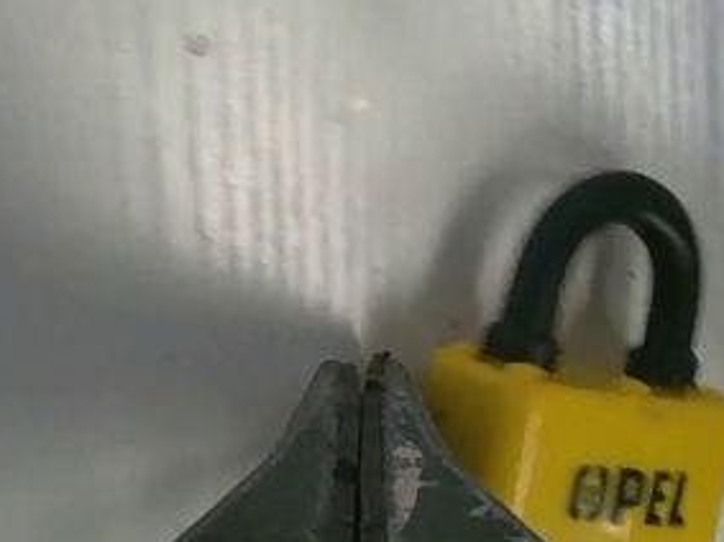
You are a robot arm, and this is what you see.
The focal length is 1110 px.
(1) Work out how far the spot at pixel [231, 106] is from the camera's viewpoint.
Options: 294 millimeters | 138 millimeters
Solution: 138 millimeters
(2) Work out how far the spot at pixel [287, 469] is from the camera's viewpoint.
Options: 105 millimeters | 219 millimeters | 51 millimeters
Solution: 105 millimeters
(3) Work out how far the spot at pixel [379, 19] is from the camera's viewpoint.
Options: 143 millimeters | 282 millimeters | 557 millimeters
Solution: 143 millimeters
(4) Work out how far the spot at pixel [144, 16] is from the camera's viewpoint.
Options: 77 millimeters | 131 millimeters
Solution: 131 millimeters
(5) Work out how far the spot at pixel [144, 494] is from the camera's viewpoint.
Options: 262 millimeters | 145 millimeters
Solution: 145 millimeters
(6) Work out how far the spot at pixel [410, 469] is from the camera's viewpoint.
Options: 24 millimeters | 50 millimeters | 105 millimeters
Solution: 105 millimeters
